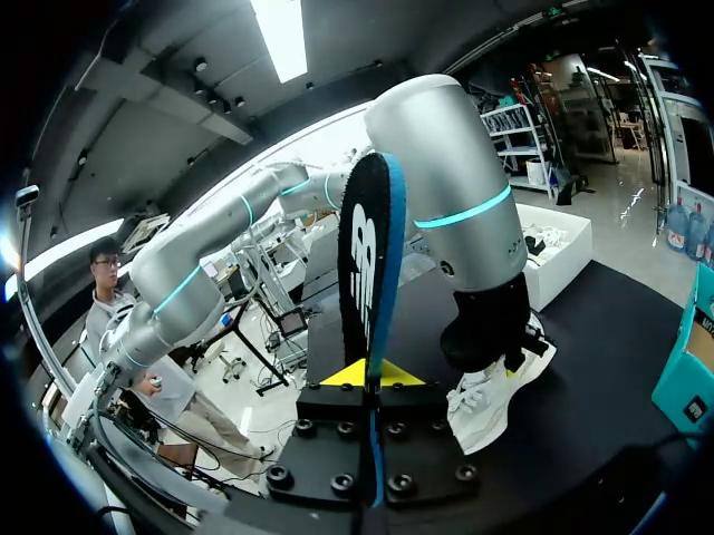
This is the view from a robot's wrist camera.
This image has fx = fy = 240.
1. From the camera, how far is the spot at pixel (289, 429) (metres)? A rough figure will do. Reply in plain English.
Relative to the camera, the spot at pixel (289, 429) sits at a depth of 1.43 m.
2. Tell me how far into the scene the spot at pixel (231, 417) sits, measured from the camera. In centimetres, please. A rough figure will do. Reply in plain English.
The z-distance from the camera to the spot at pixel (231, 417) is 172 cm.
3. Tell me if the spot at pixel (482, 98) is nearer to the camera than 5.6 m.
yep
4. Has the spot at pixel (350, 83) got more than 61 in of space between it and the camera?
yep
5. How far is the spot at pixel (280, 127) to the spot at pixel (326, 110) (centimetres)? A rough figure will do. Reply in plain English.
The spot at pixel (326, 110) lies at a distance from the spot at pixel (280, 127) of about 97 cm.
